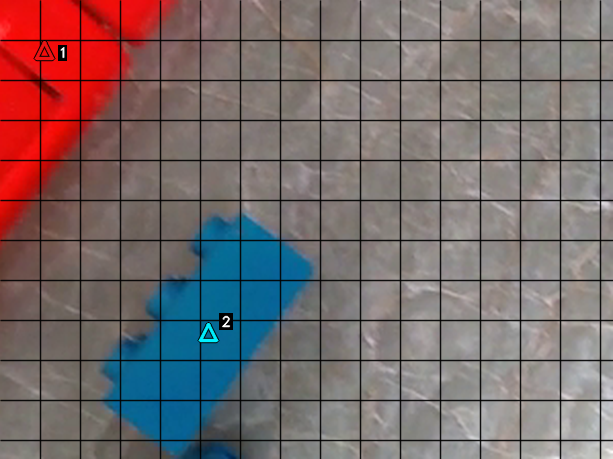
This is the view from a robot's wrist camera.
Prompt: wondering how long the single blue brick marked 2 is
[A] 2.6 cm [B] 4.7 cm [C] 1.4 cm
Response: [B]

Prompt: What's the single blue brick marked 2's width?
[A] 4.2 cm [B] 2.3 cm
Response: [B]

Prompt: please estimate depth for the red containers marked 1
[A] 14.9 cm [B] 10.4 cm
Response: [A]

